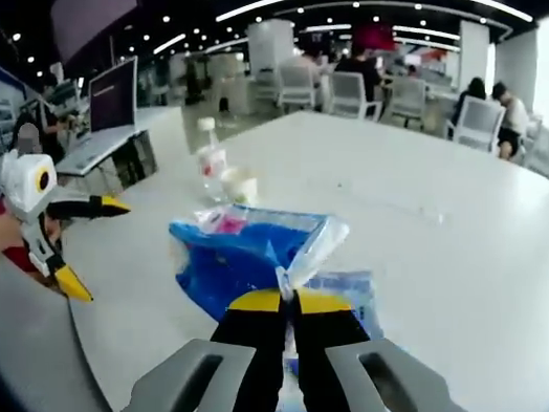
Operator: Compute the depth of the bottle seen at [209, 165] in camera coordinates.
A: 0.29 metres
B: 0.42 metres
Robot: B
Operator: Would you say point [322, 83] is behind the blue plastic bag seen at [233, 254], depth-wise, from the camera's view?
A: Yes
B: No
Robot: A
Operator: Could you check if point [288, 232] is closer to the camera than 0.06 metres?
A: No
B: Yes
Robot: A
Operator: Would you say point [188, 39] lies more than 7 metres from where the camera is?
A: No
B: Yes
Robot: A
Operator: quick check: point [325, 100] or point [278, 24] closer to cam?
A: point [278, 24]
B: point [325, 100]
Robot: B
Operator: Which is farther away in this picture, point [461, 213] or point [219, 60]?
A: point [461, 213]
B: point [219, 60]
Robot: B
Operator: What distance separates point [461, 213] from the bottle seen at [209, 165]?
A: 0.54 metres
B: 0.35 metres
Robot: A
